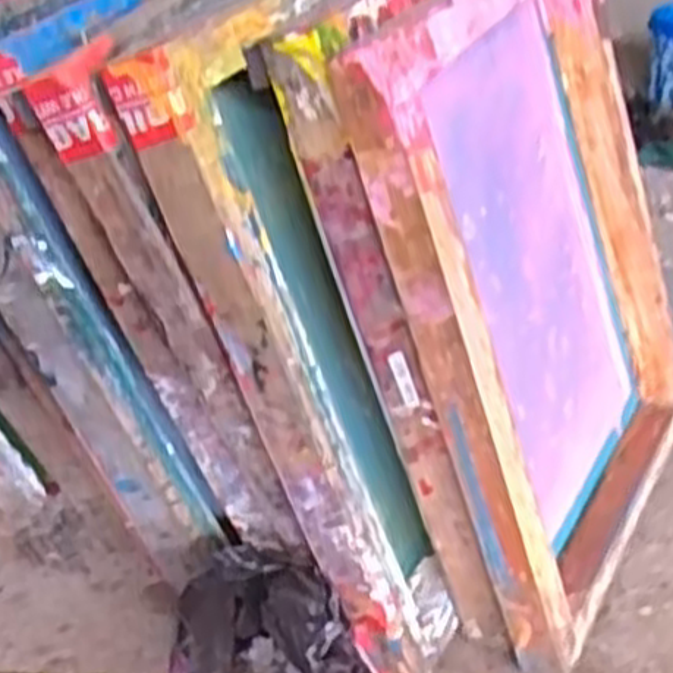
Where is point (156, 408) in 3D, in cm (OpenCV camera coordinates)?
(-12.4, 4.9, 74.2)

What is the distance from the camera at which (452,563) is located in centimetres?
75.4

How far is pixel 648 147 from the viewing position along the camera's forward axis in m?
1.436

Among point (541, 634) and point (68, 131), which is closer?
point (68, 131)

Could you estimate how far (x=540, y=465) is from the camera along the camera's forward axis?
2.632ft

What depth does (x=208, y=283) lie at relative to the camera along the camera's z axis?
0.630m

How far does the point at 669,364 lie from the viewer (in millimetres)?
945

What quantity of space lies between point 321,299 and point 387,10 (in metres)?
0.204

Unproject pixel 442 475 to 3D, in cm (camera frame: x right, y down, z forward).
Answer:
(7.0, 9.3, 71.8)

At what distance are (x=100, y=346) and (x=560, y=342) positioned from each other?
35.6cm

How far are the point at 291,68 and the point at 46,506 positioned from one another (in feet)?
1.337

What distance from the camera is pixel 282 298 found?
64.7 cm

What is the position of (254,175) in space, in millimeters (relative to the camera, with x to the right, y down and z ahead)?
(-55, -107, 728)

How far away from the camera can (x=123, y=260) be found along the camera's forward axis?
63.9cm

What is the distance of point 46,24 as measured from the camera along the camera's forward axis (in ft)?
2.155

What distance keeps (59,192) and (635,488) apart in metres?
0.513

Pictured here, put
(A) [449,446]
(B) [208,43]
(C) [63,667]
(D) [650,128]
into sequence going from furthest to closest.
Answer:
1. (D) [650,128]
2. (C) [63,667]
3. (A) [449,446]
4. (B) [208,43]

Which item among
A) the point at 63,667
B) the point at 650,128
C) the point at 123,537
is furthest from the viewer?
the point at 650,128

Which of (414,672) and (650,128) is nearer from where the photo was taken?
(414,672)

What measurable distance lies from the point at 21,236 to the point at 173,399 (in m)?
0.151

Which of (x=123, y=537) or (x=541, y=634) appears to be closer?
(x=541, y=634)

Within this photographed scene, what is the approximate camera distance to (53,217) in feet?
2.240

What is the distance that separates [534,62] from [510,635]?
418mm
